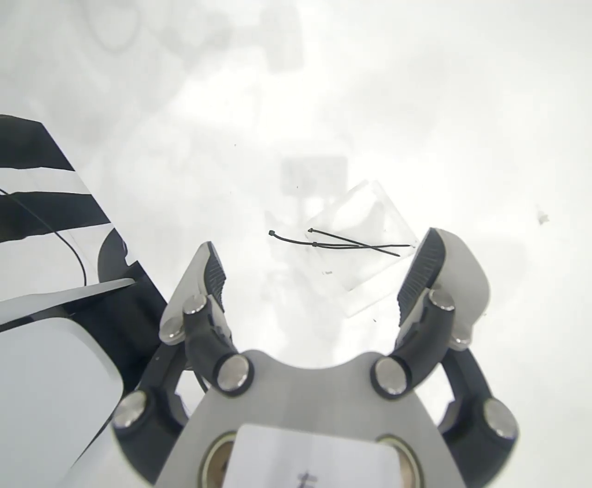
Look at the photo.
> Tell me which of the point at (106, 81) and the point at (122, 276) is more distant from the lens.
point at (122, 276)
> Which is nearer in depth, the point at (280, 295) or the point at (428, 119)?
point at (428, 119)
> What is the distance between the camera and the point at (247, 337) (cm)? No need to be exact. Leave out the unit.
26
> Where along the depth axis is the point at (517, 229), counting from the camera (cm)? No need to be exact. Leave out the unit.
19
